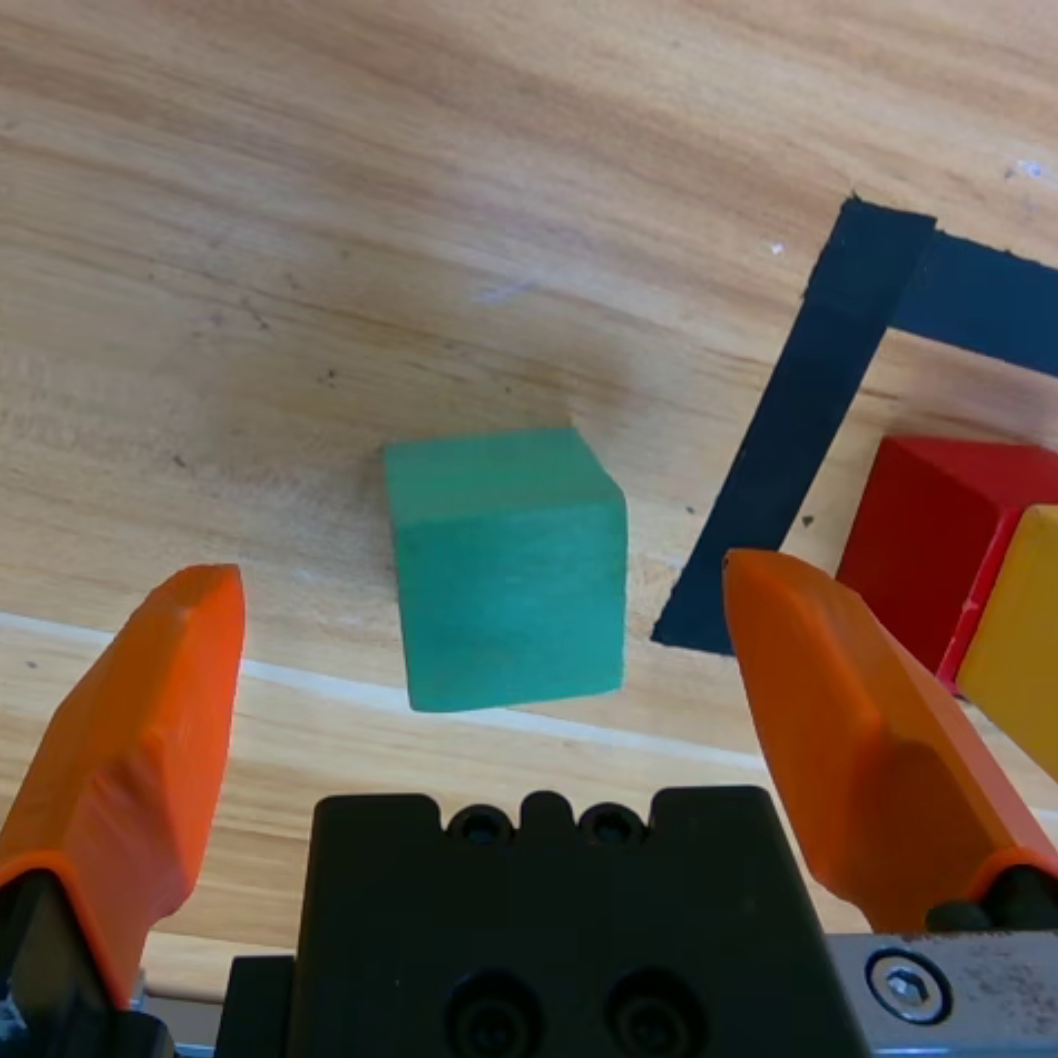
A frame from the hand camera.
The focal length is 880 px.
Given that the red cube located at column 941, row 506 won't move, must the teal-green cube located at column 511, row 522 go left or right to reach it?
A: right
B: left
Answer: A: right
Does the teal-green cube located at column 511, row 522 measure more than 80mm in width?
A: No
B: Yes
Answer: A: No
